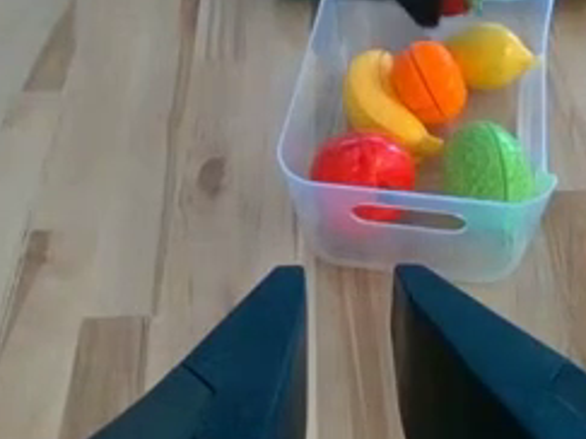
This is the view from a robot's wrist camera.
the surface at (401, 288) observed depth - 9.9 cm
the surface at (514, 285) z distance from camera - 42.8 cm
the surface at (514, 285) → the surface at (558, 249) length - 3.5 cm
